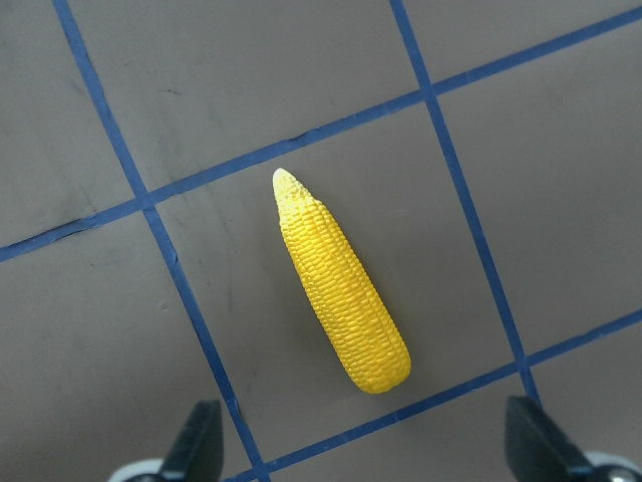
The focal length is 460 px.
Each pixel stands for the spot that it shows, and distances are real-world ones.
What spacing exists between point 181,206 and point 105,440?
199 millimetres

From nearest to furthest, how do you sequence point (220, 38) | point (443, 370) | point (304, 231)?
point (304, 231)
point (220, 38)
point (443, 370)

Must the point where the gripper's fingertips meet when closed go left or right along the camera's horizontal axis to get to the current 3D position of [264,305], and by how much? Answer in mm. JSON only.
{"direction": "left", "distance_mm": 61}

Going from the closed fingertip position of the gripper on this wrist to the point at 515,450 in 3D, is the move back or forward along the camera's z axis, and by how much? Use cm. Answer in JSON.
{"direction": "back", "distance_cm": 2.2}

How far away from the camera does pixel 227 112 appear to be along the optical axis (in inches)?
14.09

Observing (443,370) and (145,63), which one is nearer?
(145,63)

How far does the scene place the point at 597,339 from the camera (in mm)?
396

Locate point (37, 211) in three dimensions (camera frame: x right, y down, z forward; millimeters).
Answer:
(-220, -22, 354)

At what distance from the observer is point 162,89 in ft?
1.158

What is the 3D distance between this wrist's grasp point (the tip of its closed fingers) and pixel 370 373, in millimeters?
182

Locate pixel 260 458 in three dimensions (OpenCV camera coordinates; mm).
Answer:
(-54, 180, 383)

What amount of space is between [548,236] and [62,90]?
399 mm

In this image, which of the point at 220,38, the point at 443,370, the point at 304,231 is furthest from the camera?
the point at 443,370

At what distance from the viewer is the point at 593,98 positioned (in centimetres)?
37.8

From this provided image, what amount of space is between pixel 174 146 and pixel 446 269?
238 mm

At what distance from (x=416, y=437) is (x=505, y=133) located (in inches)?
10.33

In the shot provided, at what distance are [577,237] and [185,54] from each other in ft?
1.139

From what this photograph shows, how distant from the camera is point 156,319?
0.368 meters

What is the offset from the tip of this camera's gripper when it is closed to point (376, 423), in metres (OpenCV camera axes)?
(0.031, 0.095, 0.228)

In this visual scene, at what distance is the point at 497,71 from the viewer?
37.0 centimetres

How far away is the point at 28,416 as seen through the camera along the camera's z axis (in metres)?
0.367

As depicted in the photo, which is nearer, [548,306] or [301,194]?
[301,194]

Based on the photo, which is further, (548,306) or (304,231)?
(548,306)

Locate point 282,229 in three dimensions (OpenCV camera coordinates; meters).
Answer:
(-0.032, -0.008, 0.341)

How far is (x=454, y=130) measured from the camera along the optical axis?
1.220 ft

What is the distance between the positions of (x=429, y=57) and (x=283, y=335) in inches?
9.85

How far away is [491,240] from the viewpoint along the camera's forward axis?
0.382 m
